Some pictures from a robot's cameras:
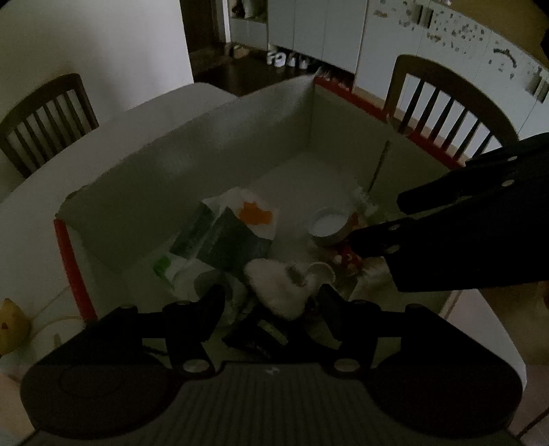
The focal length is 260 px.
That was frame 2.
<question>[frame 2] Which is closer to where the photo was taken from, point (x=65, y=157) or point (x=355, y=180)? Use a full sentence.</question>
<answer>When point (x=65, y=157) and point (x=355, y=180) are compared by distance to the camera, the closer is point (x=355, y=180).</answer>
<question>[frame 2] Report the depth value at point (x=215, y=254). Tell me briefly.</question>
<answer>The camera sees point (x=215, y=254) at a depth of 178 mm.</answer>
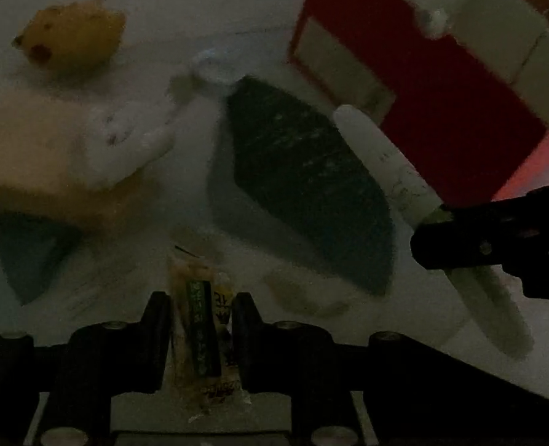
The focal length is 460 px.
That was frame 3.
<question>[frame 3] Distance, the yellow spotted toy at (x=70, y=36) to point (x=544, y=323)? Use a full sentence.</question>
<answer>The vector from the yellow spotted toy at (x=70, y=36) to point (x=544, y=323) has a length of 380 mm.</answer>
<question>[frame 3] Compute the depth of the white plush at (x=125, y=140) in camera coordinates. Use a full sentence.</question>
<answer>The distance from the camera to the white plush at (x=125, y=140) is 204 mm.</answer>
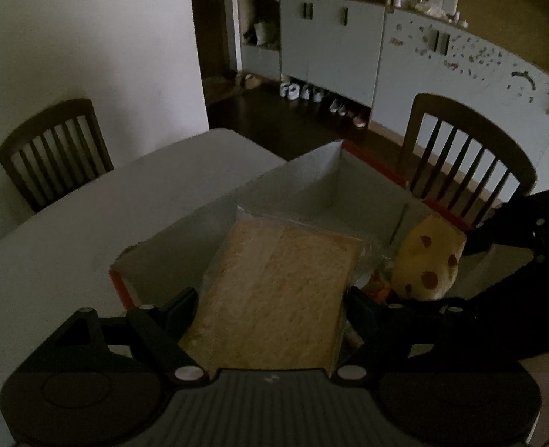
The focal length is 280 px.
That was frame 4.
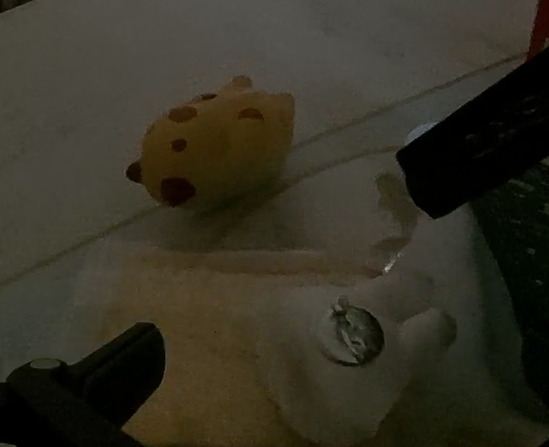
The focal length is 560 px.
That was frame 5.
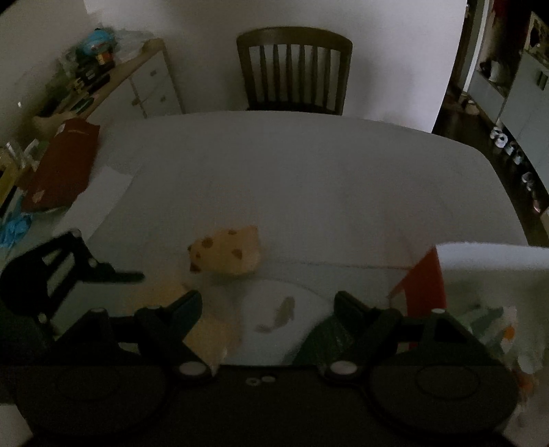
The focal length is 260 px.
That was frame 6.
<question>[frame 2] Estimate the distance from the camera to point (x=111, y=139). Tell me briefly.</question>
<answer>The distance from the camera to point (x=111, y=139) is 350 mm.</answer>
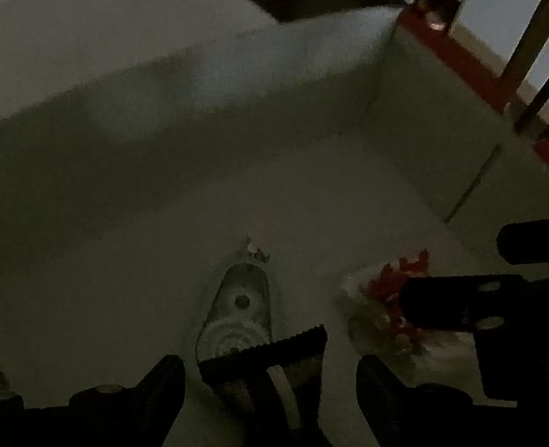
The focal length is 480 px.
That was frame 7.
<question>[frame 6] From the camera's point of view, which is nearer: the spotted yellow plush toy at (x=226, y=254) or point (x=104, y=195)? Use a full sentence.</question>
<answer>Comparing the spotted yellow plush toy at (x=226, y=254) with point (x=104, y=195), the nearer to the camera is the spotted yellow plush toy at (x=226, y=254).</answer>
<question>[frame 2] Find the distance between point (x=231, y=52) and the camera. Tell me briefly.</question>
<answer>The distance from the camera to point (x=231, y=52) is 2170 mm.</answer>
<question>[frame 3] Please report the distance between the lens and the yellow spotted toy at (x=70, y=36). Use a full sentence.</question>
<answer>In camera coordinates, the yellow spotted toy at (x=70, y=36) has a depth of 255 mm.</answer>
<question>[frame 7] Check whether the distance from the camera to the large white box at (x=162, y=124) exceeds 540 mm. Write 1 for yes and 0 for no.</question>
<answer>0</answer>
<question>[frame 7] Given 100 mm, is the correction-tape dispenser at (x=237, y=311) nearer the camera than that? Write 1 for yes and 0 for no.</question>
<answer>0</answer>
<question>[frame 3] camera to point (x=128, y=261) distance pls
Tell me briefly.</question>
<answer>The depth of point (x=128, y=261) is 228 mm.</answer>
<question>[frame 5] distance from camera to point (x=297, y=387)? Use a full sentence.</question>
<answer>Relative to the camera, point (x=297, y=387) sits at a depth of 147 mm.</answer>
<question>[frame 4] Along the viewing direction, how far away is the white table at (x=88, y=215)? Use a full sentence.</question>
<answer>Seen from the camera, the white table at (x=88, y=215) lies at a depth of 378 mm.</answer>
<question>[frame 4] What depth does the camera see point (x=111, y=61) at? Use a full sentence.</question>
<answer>Relative to the camera, point (x=111, y=61) sits at a depth of 799 mm.</answer>
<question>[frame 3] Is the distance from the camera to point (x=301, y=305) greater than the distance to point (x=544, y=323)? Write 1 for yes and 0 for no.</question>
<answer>0</answer>
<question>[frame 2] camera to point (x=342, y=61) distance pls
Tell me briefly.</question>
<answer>The depth of point (x=342, y=61) is 1603 mm.</answer>
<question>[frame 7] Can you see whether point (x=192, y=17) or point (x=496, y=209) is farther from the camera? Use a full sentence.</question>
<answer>Between point (x=496, y=209) and point (x=192, y=17), the one that lies farther from the camera is point (x=192, y=17).</answer>
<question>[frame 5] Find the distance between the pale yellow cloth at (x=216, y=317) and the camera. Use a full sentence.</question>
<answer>The pale yellow cloth at (x=216, y=317) appears at a camera distance of 192 mm.</answer>
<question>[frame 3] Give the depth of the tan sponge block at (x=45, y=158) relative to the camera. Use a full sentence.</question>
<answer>The estimated depth of the tan sponge block at (x=45, y=158) from the camera is 218 mm.</answer>
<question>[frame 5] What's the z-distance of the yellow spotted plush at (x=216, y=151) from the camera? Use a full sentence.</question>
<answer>From the look of it, the yellow spotted plush at (x=216, y=151) is 223 mm from the camera.</answer>
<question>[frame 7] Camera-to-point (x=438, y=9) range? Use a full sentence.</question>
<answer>The estimated depth of point (x=438, y=9) from the camera is 1896 mm.</answer>
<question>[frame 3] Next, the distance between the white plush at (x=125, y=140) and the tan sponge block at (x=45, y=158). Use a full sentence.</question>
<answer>A string stretched from the white plush at (x=125, y=140) to the tan sponge block at (x=45, y=158) would measure 52 mm.</answer>
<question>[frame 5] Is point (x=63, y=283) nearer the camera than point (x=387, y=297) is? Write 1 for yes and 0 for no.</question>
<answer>0</answer>
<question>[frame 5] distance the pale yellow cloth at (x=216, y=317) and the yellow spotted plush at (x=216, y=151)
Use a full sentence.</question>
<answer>The distance separating the pale yellow cloth at (x=216, y=317) and the yellow spotted plush at (x=216, y=151) is roughly 68 mm.</answer>
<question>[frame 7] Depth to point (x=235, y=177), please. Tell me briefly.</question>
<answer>Point (x=235, y=177) appears at a camera distance of 308 mm.</answer>
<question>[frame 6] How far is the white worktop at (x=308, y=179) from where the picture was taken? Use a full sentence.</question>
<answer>The z-distance from the camera to the white worktop at (x=308, y=179) is 325 mm.</answer>
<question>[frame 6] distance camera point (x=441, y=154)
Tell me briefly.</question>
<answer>The camera sees point (x=441, y=154) at a depth of 373 mm.</answer>
